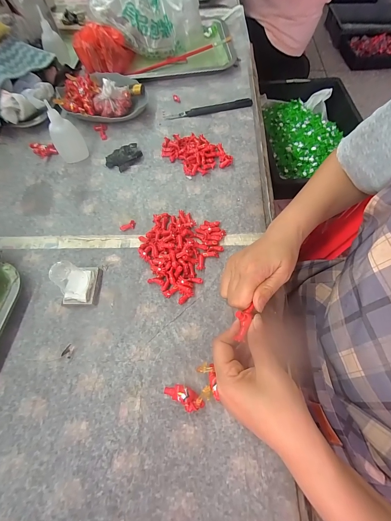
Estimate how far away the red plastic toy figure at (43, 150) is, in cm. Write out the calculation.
Edge pixels: (32, 150), (57, 151)
Physical size: about 4.4 cm
Apparent size = sqrt((57 - 32)^2 + (151 - 150)^2) = 25 px
Focal length: about 250 px
Distance from the camera = focal length * physical size / apparent size = 250 * 4.4 / 25 = 44.0 cm
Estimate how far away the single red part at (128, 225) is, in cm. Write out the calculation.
Edge pixels: (120, 230), (135, 222)
Physical size: about 2.5 cm
Apparent size = sqrt((135 - 120)^2 + (230 - 222)^2) = 17 px
Distance from the camera = focal length * physical size / apparent size = 250 * 2.5 / 17 = 36.8 cm
